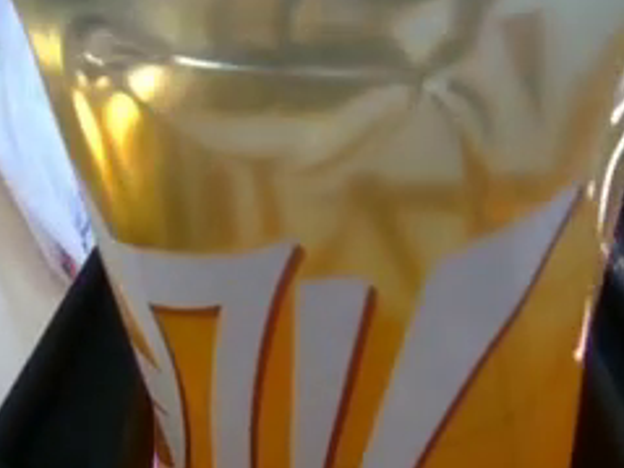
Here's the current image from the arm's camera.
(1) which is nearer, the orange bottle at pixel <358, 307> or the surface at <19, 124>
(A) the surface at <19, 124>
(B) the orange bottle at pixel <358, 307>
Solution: B
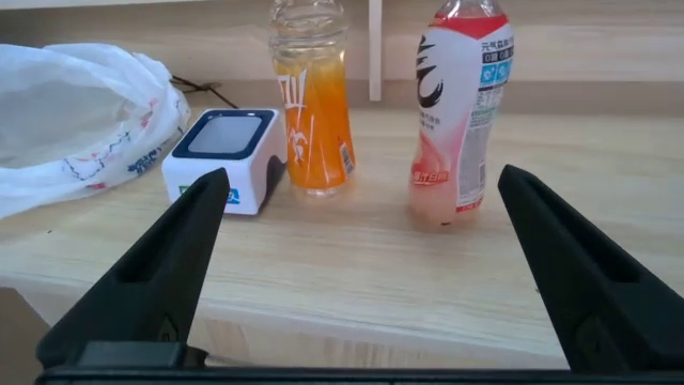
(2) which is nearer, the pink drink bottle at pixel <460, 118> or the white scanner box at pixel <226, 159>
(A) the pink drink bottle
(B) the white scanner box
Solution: A
